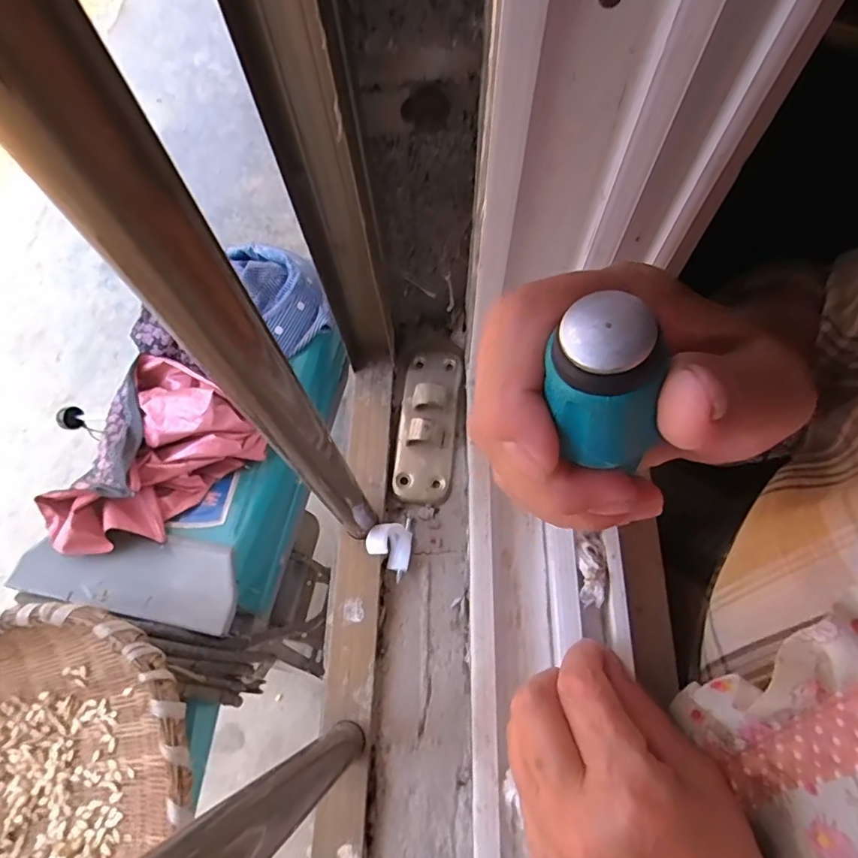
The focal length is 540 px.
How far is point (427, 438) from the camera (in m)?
0.328
